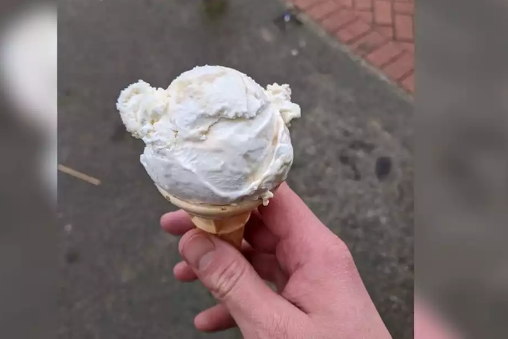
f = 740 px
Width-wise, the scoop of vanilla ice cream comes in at 75 mm.
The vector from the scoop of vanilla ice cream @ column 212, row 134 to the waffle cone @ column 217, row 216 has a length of 44 mm.
